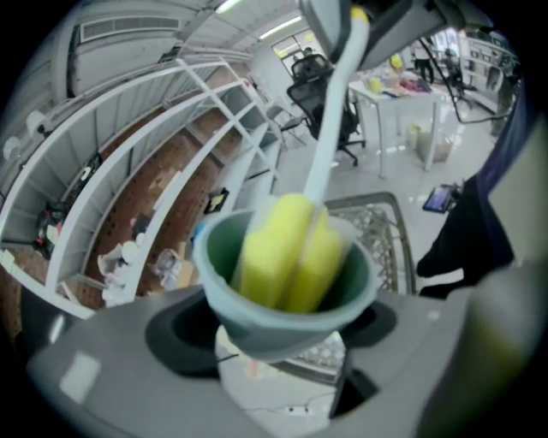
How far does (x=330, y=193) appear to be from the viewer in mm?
1191

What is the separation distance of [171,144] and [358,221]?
189.7 centimetres

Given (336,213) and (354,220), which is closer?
(354,220)

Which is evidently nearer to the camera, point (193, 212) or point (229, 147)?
point (193, 212)

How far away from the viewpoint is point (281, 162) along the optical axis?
6.886 ft

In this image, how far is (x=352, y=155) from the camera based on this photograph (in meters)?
1.187

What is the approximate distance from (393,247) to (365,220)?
0.415ft

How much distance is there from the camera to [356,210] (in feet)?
1.360

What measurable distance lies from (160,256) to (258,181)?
4.772 feet

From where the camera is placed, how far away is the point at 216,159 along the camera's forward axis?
170.2 centimetres

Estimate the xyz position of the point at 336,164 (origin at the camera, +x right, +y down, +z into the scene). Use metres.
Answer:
(0.715, -0.632, 1.338)

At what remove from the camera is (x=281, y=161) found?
82.97 inches

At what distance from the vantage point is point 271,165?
174.2 cm

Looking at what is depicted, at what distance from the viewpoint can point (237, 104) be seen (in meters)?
1.780

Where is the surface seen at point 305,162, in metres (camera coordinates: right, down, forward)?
(0.446, -0.844, 1.778)

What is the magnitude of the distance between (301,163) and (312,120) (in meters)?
0.802
